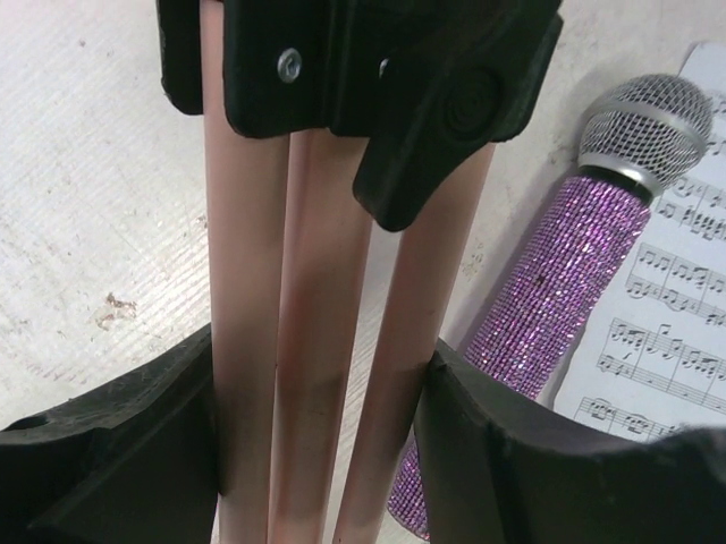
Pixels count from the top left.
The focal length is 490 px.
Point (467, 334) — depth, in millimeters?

259 mm.

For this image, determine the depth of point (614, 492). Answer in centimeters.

4.3 cm.

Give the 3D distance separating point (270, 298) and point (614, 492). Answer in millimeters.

60 mm.

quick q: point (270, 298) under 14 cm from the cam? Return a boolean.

True

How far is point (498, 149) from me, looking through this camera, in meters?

0.253 m.

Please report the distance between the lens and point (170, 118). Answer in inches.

9.1 in.

